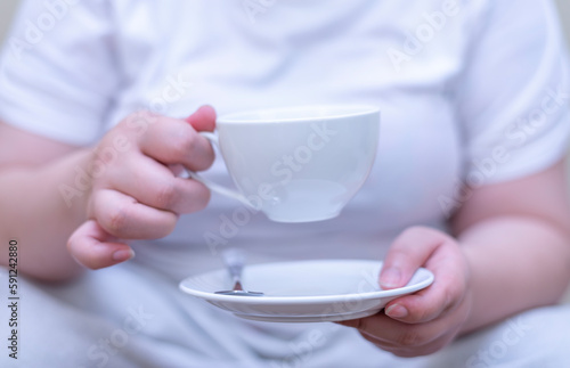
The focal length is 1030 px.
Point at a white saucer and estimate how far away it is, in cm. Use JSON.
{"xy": [303, 289], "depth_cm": 63.3}
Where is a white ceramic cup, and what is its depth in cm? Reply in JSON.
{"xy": [298, 157], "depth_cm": 57.9}
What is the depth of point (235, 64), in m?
0.740
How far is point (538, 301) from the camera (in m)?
0.735
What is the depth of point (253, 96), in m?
0.727
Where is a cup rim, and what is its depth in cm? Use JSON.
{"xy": [300, 109], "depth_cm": 64.2}
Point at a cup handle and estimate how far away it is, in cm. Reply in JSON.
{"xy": [211, 182], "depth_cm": 62.4}
